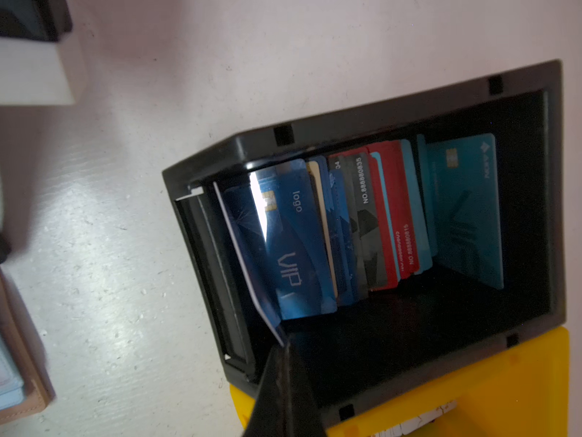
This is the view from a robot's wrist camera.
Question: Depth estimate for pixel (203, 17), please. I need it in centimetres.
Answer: Depth: 14.3 centimetres.

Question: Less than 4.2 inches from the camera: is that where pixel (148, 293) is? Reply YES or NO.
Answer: NO

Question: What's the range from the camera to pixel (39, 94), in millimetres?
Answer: About 86 millimetres from the camera.

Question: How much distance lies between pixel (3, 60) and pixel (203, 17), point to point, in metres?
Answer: Looks like 0.100 metres.

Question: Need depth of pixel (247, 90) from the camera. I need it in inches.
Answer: Close to 6.1 inches.

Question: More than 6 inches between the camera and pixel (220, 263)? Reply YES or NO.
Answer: NO

